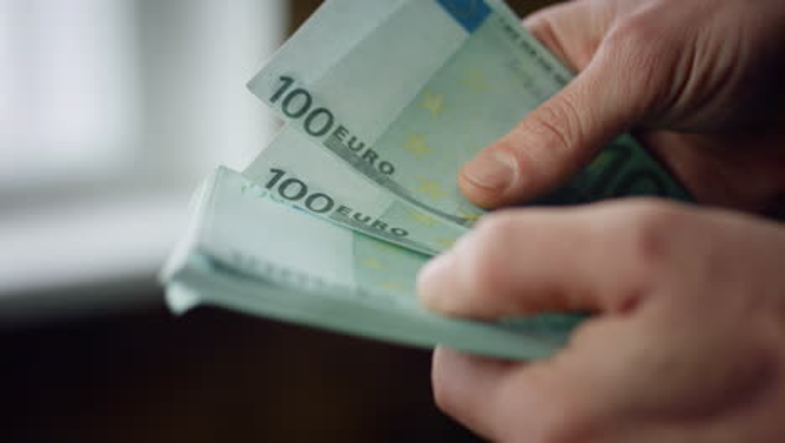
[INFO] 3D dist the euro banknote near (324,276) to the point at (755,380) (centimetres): 11
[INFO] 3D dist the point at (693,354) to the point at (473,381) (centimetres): 6
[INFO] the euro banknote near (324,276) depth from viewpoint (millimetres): 313
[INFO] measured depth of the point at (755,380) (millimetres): 281
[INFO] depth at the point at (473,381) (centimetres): 31
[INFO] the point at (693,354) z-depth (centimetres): 27
